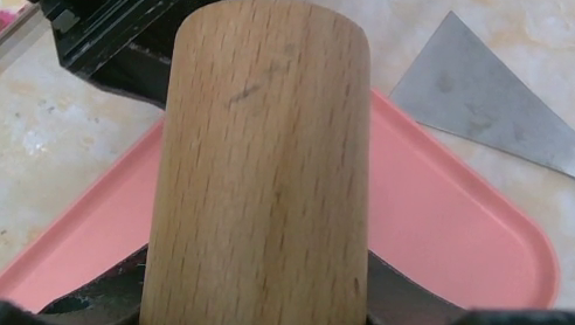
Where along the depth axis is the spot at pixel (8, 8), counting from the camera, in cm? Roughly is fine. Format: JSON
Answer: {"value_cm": 30}
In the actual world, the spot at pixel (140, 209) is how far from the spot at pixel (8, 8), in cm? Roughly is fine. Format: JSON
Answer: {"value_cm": 15}
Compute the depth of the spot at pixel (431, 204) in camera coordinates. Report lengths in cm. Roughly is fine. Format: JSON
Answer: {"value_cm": 29}
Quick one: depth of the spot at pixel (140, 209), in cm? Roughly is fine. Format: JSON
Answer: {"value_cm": 28}
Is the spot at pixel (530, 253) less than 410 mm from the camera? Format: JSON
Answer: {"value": true}
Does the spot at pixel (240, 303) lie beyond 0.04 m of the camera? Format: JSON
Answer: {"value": true}
